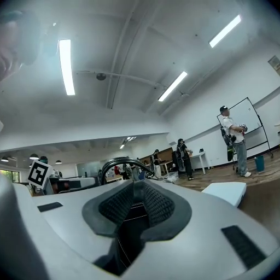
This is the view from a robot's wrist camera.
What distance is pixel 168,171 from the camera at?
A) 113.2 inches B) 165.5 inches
B) 165.5 inches
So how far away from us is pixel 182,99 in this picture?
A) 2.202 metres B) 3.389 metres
B) 3.389 metres
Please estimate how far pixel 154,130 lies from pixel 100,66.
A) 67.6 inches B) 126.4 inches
B) 126.4 inches
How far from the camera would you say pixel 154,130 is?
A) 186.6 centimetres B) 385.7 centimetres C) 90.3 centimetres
B) 385.7 centimetres
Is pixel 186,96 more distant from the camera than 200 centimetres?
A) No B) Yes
B) Yes
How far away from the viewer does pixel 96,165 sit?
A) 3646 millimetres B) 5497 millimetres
B) 5497 millimetres
